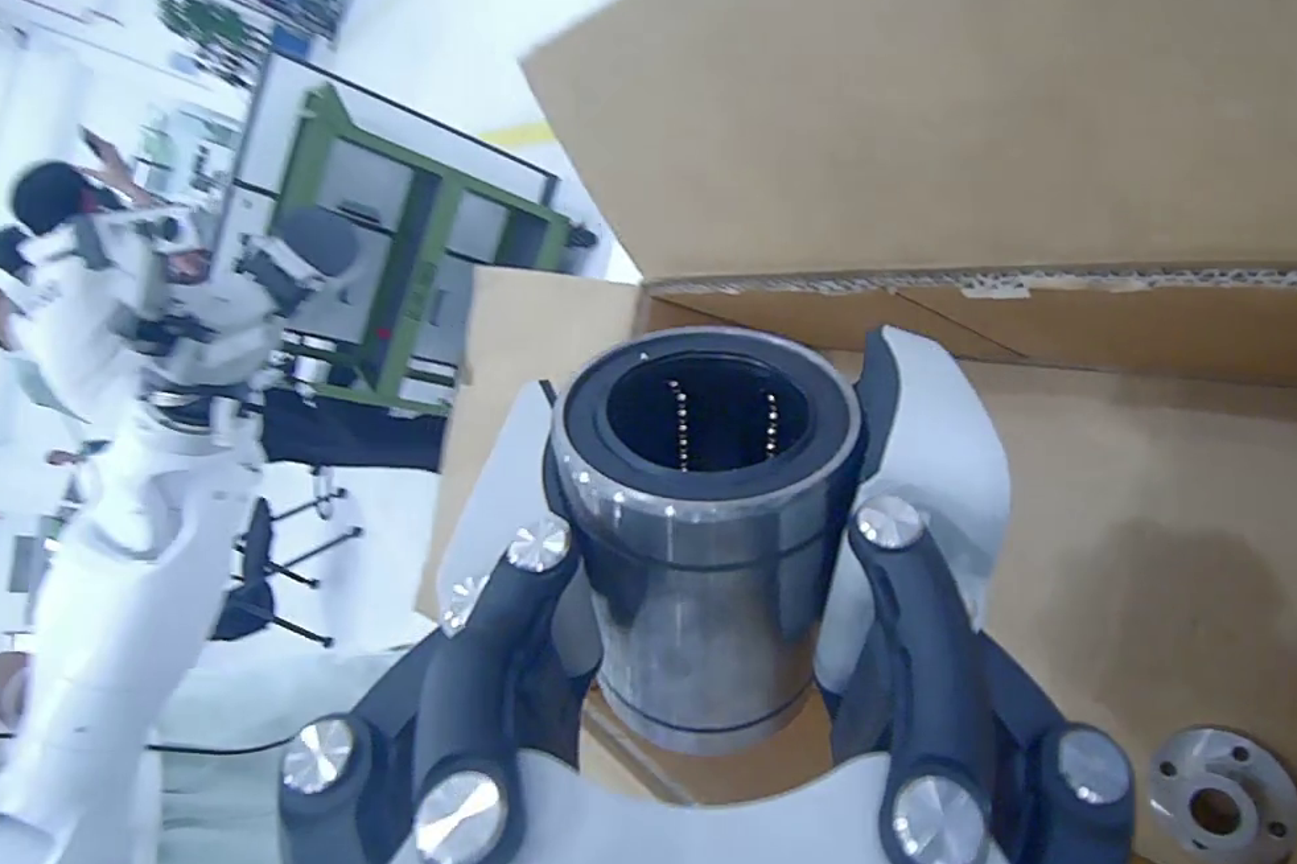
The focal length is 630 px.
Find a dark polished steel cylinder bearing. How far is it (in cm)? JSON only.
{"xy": [696, 563], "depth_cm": 9.2}
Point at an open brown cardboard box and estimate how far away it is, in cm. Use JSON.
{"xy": [1094, 110], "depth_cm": 14.5}
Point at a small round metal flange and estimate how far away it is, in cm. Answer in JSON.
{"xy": [1221, 801], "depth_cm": 24.5}
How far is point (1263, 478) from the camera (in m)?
0.256
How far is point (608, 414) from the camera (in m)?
0.105
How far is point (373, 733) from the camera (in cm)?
7.0
